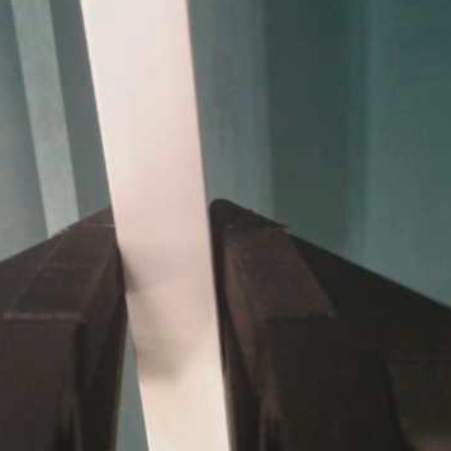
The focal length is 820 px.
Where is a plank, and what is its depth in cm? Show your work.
Position in the image: (131, 29)
Edge pixels: (105, 163), (202, 154)
Size in pixels = √((202 − 105)² + (163 − 154)²) = 97 px
Physical size ≈ 1.5 cm
Depth = focal length × physical size / size in pixels = 820 × 1.5 / 97 = 12.7 cm
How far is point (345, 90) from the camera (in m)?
0.270
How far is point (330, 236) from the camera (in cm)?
29.1
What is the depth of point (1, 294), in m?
0.098
